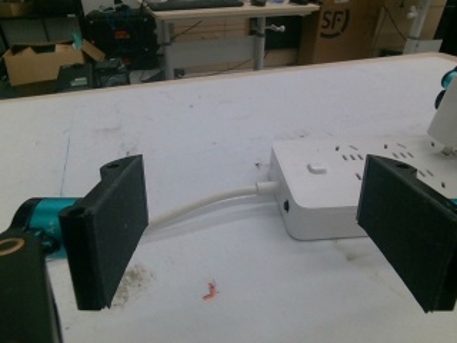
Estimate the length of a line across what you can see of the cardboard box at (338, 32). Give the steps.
Physical size ~ 59.2 cm
Opposite edges: (303, 32), (374, 32)
Size in pixels = 374 - 303 = 71 px
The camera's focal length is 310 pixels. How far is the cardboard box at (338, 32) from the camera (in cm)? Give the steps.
Depth = focal length * physical size / size in pixels = 310 * 59.2 / 71 = 258.5 cm
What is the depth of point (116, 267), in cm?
7.9
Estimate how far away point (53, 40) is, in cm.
273.5
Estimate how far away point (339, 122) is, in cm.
36.2
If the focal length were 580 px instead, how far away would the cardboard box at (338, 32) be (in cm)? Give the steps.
Depth = focal length * physical size / size in pixels = 580 * 59.2 / 71 = 483.6 cm
